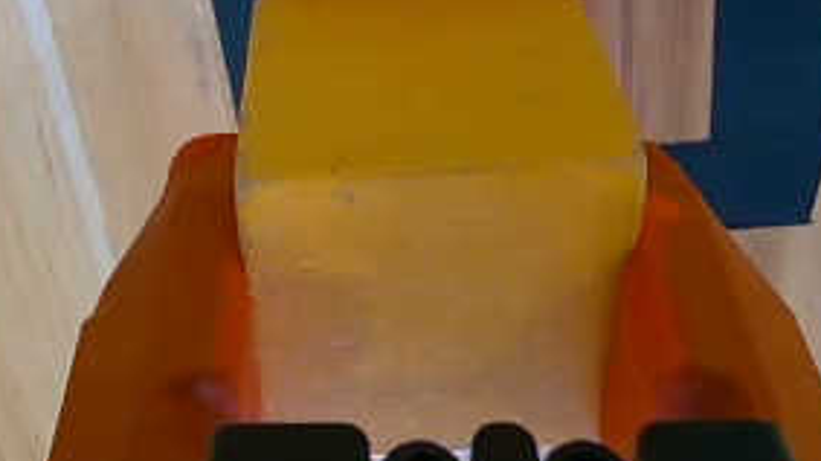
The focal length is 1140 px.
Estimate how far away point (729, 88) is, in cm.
19.5
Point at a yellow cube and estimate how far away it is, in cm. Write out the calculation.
Pixel: (439, 166)
Endpoints: (239, 224), (641, 203)
Size in pixels = sqrt((641 - 239)^2 + (224 - 203)^2) = 403 px
Physical size ≈ 4.1 cm
Distance from the camera = focal length * physical size / size in pixels = 1140 * 4.1 / 403 = 11.6 cm
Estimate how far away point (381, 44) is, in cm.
13.0
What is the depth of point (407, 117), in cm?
12.0
